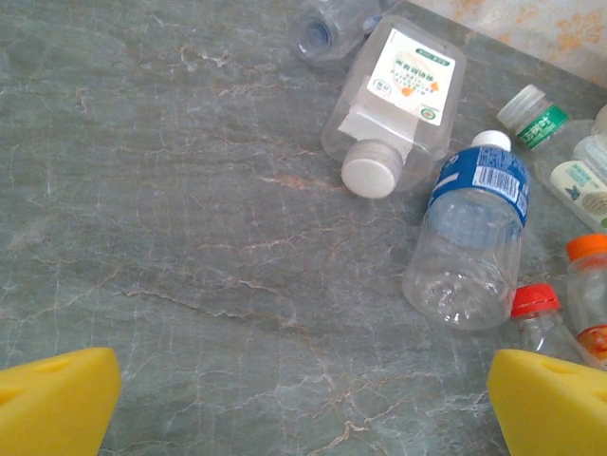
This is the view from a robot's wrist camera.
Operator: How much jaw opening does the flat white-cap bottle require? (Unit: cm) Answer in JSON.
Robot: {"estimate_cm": 8.3}
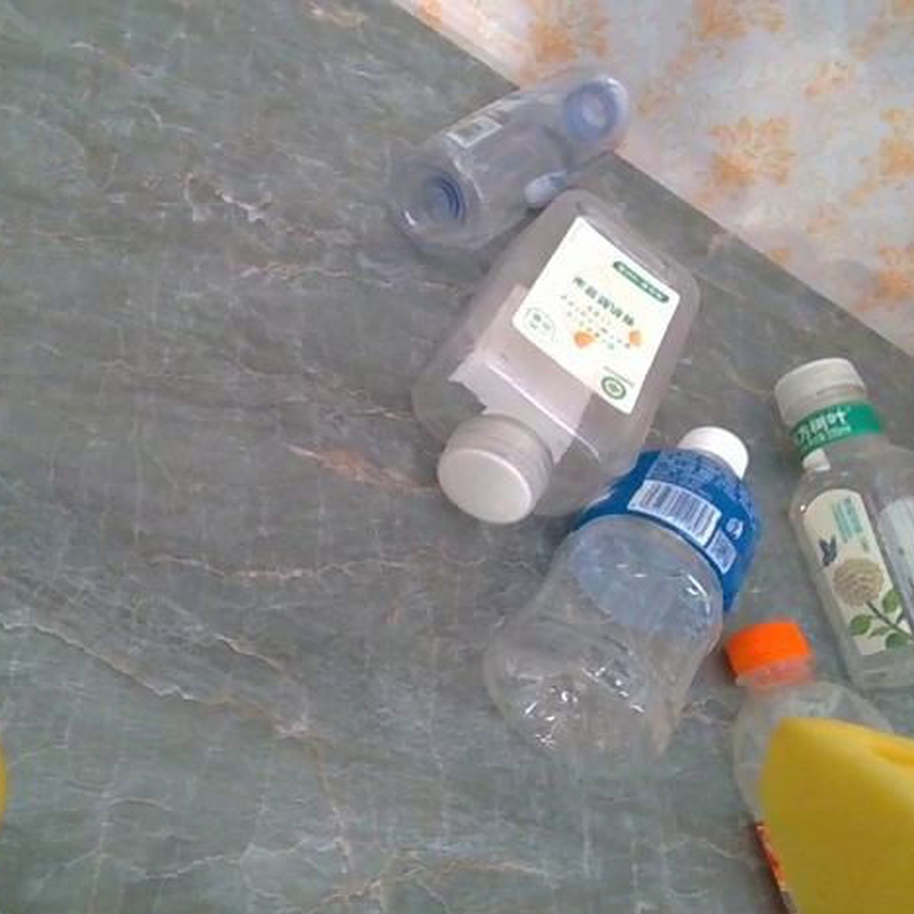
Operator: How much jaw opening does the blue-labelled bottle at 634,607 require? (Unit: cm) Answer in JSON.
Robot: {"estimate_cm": 6.1}
